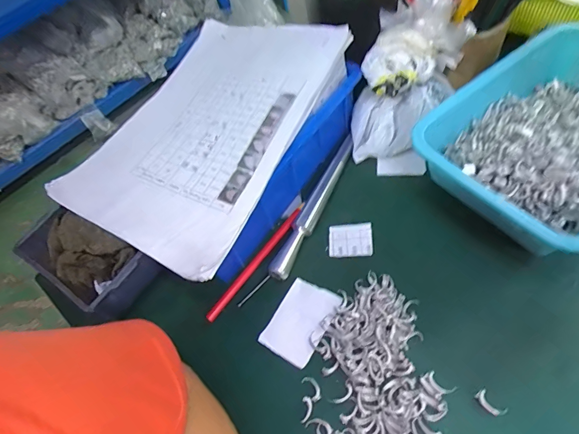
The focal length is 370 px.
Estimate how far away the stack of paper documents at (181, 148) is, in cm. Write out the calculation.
Opposite edges: (335, 26), (184, 278)
True span ≈ 32.7 cm
Apparent span = sqrt((335 - 184)^2 + (278 - 26)^2) = 294 px
Depth = focal length * true span / apparent span = 370 * 32.7 / 294 = 41.2 cm
